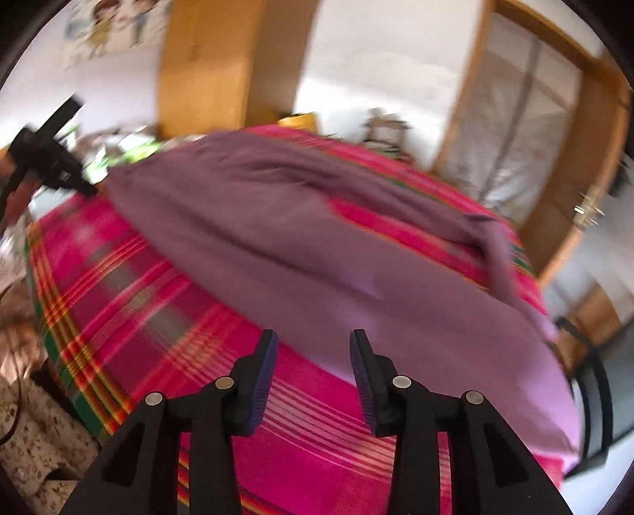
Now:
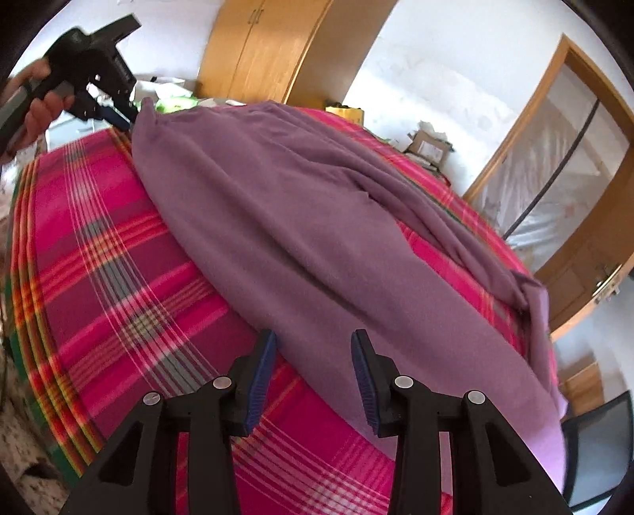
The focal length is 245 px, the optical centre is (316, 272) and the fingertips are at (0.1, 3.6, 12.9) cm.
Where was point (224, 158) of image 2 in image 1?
[182, 187]
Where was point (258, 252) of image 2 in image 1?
[219, 247]
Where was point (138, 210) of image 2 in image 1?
[126, 236]
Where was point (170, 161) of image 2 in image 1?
[143, 198]
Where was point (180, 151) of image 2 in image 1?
[148, 190]
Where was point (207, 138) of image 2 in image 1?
[167, 175]
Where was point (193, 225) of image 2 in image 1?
[165, 236]
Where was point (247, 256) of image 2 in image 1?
[213, 251]
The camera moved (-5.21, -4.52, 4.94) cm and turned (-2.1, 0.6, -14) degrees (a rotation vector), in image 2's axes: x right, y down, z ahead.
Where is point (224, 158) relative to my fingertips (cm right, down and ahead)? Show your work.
In image 1: (182, 187)
Lens distortion: too large to triangulate
Depth by eye ≈ 21.1 cm
Right of the camera ≈ -9.1 cm
Down from the camera ≈ -11.3 cm
Offset = (right, down, depth) − fingertips = (-9.1, -11.3, 21.1) − (0.1, 3.6, 12.9) = (-9.2, -14.9, 8.2) cm
Would closing now pinch that exact spot? no
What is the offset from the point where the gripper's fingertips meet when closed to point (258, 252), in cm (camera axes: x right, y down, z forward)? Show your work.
In image 1: (219, 247)
Lens distortion: too large to triangulate
Depth by eye ≈ 15.4 cm
Right of the camera ≈ -3.8 cm
Down from the camera ≈ -1.2 cm
Offset = (right, down, depth) − fingertips = (-3.8, -1.2, 15.4) − (0.1, 3.6, 12.9) = (-3.9, -4.8, 2.5) cm
Would closing now pinch that exact spot? no
